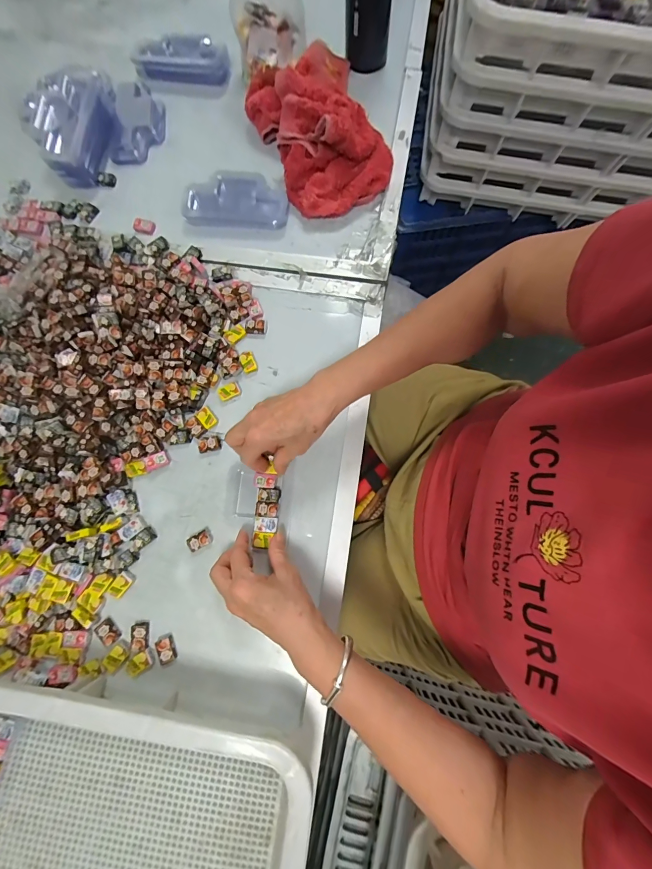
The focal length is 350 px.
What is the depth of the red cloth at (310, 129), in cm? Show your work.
Endpoints: (268, 66), (343, 215)
Physical size ≈ 22.2 cm
Size in pixels = √((343 - 268)² + (215 - 66)²) = 167 px
Distance from the camera = focal length × physical size / size in pixels = 350 × 22.2 / 167 = 46.5 cm
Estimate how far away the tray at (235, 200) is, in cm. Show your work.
Endpoints: (185, 196), (288, 202)
Physical size ≈ 14.0 cm
Size in pixels = √((288 - 185)² + (202 - 196)²) = 103 px
Distance from the camera = focal length × physical size / size in pixels = 350 × 14.0 / 103 = 47.6 cm
